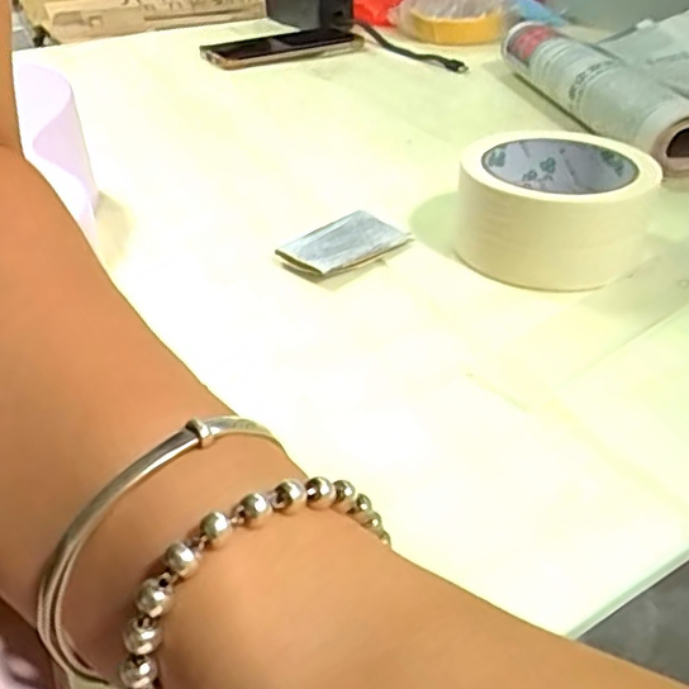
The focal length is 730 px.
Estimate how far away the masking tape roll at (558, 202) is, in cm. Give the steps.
Endpoints: (455, 206), (654, 206)
Physical size ≈ 10.7 cm
Size in the image = 654 − 455 = 199 px
Distance from the camera = focal length × physical size ÷ size in the image = 730 × 10.7 ÷ 199 = 39.3 cm
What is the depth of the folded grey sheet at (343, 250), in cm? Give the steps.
Endpoints: (275, 254), (411, 237)
Physical size ≈ 7.6 cm
Size in the image = √((411 − 275)² + (254 − 237)²) = 137 px
Distance from the camera = focal length × physical size ÷ size in the image = 730 × 7.6 ÷ 137 = 40.5 cm
